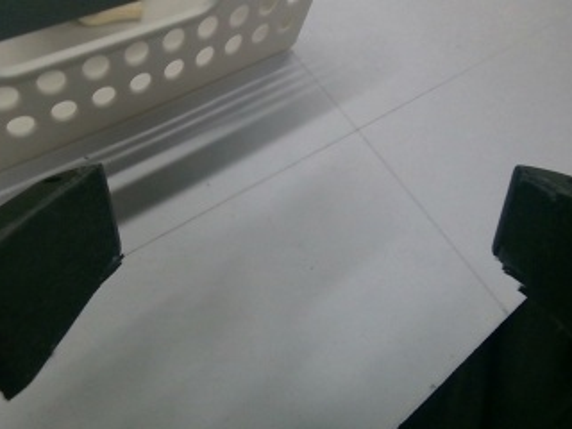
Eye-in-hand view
Operator: Depth of the surface at column 512, row 326 from the viewer? Round it.
Robot: 17 cm
Operator: How far is the surface at column 394, row 111 from me, looking through this camera? Round it.
Robot: 20 cm
Operator: Determine whether the surface at column 301, row 208 is positioned farther from the camera than the surface at column 419, row 100. (yes/no)
Robot: no
Operator: Estimate depth: the surface at column 176, row 84. Round it.
Robot: 16 cm
Operator: What's the z-distance of the surface at column 356, row 213 from the camera? Round it.
Robot: 17 cm
Operator: Depth estimate for the surface at column 235, row 124, please. Round it.
Robot: 18 cm
